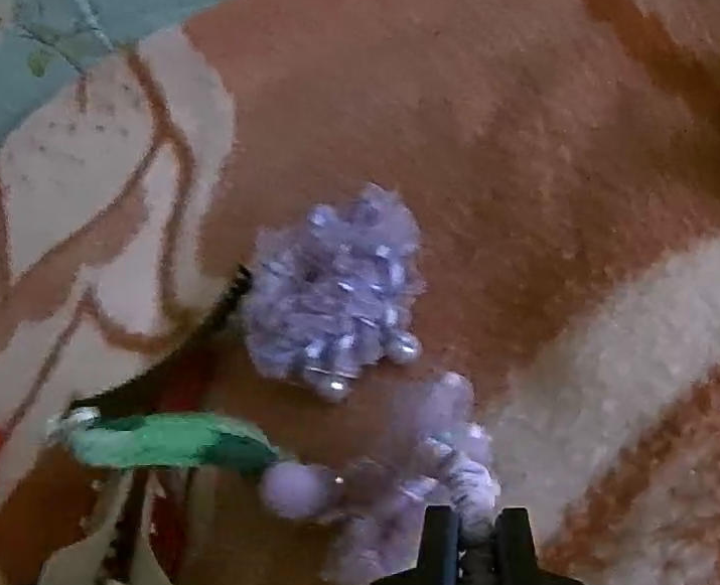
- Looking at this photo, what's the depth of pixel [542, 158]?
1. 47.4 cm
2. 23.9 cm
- 2
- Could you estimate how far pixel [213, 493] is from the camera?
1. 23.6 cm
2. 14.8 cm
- 1
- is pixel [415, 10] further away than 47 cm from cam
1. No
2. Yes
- 1
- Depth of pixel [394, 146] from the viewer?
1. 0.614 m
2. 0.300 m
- 2
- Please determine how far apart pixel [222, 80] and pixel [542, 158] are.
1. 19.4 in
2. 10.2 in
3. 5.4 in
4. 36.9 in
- 2
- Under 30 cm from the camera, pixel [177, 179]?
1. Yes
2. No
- 2
